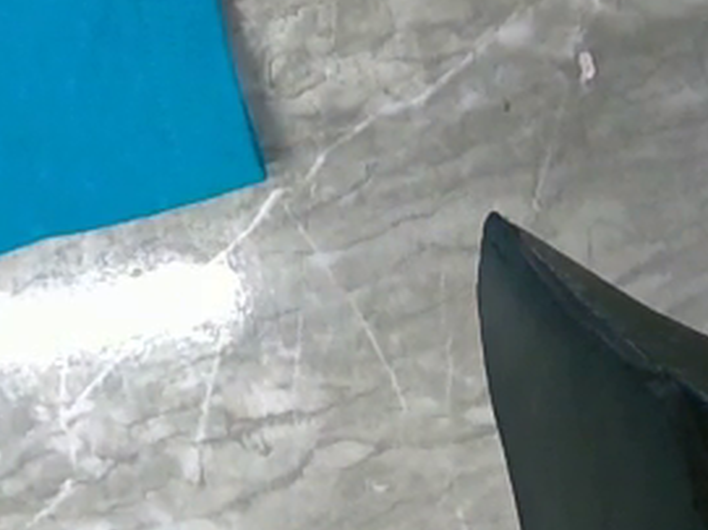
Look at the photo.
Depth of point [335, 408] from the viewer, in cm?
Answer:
28.9 centimeters
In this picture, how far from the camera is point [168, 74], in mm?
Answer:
258 millimeters
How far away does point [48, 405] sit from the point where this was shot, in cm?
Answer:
29.2 centimeters
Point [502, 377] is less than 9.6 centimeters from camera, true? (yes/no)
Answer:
No
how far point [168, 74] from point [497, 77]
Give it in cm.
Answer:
8.4 centimeters
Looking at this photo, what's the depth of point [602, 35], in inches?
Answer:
10.1 inches
